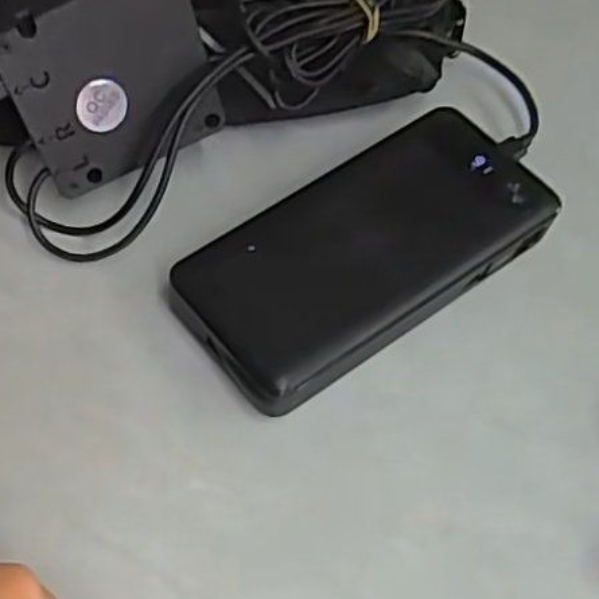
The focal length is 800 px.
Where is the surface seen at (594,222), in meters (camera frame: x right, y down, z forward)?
(0.130, -0.032, 0.395)

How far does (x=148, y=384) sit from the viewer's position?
0.317 metres

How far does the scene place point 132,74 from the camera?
0.323m

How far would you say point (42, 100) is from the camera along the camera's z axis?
314 mm

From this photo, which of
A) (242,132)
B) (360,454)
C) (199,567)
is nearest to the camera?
(199,567)

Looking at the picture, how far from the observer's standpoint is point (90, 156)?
0.335 meters

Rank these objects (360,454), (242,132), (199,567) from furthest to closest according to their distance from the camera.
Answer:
(242,132) → (360,454) → (199,567)

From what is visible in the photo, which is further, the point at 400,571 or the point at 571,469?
the point at 571,469

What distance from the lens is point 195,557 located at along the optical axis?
0.280 metres

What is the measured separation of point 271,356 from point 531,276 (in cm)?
13.1

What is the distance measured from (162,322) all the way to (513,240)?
147mm

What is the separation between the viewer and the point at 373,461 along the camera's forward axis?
1.029 feet

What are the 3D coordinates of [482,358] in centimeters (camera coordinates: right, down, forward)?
(7.4, 2.6, 34.7)

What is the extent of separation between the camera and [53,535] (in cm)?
27.3

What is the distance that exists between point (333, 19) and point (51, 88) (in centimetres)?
13.0

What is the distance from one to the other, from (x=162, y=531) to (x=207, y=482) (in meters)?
0.026

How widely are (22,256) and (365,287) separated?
0.146m

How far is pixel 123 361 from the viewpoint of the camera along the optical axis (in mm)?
320

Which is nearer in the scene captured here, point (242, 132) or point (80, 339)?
point (80, 339)

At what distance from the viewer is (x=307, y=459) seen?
310 millimetres

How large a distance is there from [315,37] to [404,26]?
58 mm

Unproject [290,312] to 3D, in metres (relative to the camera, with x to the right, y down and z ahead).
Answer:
(-0.004, 0.006, 0.314)

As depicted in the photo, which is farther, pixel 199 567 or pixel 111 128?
pixel 111 128
